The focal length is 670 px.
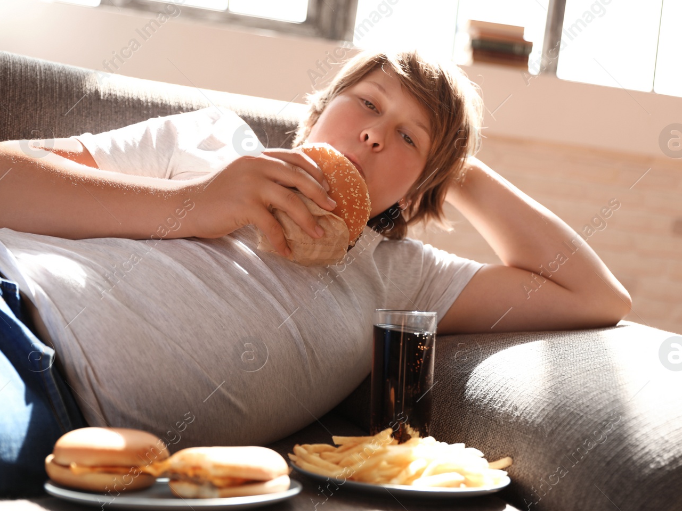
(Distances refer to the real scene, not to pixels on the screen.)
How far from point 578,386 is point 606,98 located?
7.32ft

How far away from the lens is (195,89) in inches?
64.0

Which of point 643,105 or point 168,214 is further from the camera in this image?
point 643,105

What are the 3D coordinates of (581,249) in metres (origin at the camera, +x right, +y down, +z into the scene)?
(0.52, -0.01, 1.44)

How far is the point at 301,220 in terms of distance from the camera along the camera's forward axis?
108cm

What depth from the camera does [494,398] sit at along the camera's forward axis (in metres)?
1.05

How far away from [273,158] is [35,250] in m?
0.40

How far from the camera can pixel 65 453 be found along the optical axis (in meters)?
0.71

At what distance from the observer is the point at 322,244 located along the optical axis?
112cm

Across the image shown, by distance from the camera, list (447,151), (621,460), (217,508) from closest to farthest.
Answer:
(217,508) → (621,460) → (447,151)

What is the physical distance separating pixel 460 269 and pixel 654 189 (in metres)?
1.98

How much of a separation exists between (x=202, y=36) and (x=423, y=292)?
5.61 feet

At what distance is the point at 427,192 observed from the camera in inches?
59.4

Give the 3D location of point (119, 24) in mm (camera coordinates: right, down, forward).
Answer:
(-861, -899, 2595)

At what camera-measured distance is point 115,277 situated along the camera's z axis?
1034 mm

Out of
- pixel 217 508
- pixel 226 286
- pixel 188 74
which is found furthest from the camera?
pixel 188 74

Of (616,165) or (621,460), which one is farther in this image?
(616,165)

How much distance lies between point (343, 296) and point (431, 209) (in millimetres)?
415

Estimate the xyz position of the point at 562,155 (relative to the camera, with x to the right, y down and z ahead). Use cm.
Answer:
(99, -45, 295)

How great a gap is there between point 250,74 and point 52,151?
5.15 ft

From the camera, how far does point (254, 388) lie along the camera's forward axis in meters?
1.04

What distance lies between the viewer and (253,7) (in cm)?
301
